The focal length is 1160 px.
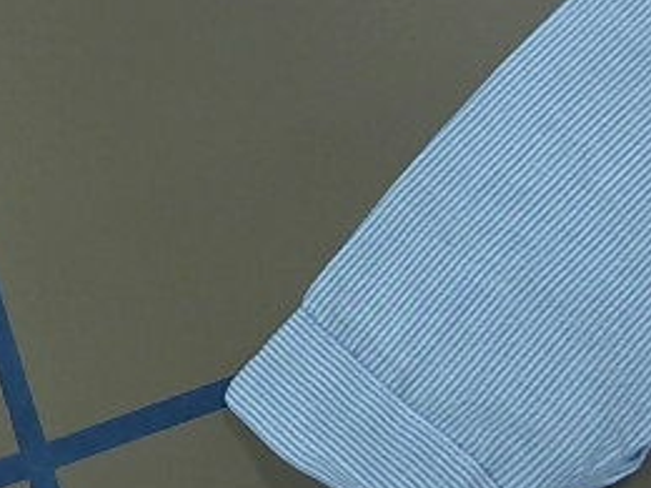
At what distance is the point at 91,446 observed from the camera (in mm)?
427

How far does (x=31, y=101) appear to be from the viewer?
0.44m

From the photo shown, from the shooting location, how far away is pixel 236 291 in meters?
0.44

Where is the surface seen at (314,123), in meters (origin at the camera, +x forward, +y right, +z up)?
(0.446, -0.004, 0.046)

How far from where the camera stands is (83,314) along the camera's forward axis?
43.3 cm

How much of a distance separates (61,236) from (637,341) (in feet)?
0.71

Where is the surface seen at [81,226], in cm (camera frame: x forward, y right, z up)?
(43.7, -9.3, 0.7)

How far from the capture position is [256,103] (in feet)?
1.47

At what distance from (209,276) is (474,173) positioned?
0.11 m

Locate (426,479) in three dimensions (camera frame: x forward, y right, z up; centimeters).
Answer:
(41.4, 3.4, -8.1)

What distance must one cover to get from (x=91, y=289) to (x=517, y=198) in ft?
0.54

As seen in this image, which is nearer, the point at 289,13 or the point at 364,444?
the point at 364,444

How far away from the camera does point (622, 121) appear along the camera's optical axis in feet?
1.48

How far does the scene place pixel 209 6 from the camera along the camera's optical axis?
17.76 inches

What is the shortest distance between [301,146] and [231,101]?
32 millimetres

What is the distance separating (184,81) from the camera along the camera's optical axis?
0.45m

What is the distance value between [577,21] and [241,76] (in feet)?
0.43

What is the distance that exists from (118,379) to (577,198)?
7.19 inches

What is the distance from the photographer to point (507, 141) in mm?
447
